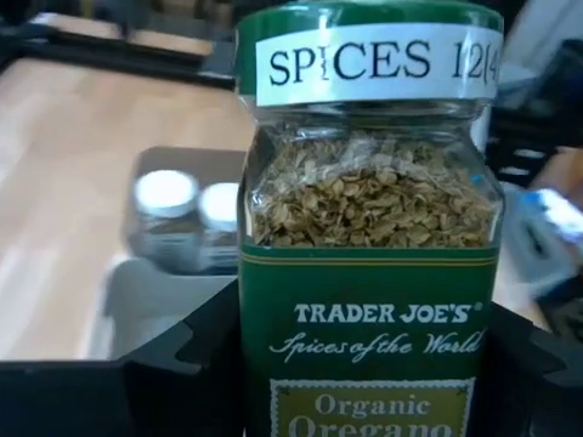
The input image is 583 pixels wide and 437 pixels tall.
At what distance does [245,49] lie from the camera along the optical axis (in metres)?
0.07

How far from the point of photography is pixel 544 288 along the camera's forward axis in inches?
15.50

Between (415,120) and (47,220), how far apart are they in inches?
17.33

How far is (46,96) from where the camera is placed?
21.83 inches

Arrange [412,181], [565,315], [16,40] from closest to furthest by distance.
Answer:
[412,181]
[565,315]
[16,40]

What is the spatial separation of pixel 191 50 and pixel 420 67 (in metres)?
0.74

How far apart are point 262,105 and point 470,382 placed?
0.06 m

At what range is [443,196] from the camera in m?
0.06

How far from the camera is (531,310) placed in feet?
1.47

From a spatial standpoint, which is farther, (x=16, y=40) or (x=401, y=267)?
(x=16, y=40)

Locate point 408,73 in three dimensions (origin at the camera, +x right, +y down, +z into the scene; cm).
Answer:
(1.7, -2.1, 5.8)

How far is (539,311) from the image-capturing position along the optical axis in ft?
1.48

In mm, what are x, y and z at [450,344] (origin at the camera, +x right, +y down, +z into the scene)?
(26, 21, 65)

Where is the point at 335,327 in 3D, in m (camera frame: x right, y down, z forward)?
(0.007, 0.018, 0.065)

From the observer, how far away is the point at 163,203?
306 millimetres

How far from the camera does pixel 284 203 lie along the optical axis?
0.209 feet

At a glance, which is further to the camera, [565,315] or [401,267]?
[565,315]

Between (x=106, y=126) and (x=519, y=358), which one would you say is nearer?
(x=519, y=358)

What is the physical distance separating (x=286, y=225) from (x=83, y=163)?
0.49 metres

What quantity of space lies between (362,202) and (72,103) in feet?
2.00

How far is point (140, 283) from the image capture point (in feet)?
1.04

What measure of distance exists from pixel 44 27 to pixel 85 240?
1.566ft

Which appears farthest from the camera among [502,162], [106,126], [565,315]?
[502,162]
